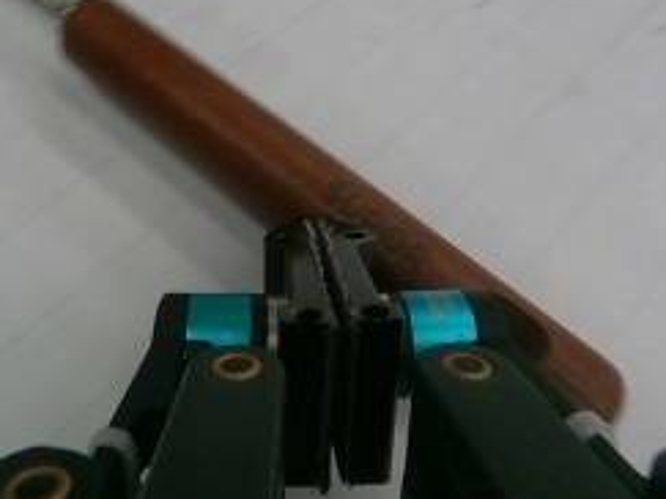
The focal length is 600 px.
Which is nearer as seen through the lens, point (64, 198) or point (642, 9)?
point (64, 198)

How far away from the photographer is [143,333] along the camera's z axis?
0.110m

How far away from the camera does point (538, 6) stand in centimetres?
15.8

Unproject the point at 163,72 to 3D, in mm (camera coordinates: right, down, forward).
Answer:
(-35, -37, 120)

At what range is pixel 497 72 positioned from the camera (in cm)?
14.7

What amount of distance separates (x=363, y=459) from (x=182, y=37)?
108 mm

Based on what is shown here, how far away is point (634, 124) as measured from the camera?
145 millimetres

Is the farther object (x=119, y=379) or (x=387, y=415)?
(x=119, y=379)

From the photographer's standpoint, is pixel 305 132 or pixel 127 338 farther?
pixel 305 132

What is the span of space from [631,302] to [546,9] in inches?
3.07

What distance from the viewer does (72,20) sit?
12.4 centimetres

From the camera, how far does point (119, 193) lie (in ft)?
0.399

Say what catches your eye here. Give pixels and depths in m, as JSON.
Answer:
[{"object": "handle", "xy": [220, 127], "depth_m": 0.114}]

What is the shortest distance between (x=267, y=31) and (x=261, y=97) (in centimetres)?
2.0

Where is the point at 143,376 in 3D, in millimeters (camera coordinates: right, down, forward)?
(-24, 16, 73)

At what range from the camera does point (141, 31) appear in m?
0.124

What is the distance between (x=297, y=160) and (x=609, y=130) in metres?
0.082

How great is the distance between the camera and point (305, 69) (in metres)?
0.141
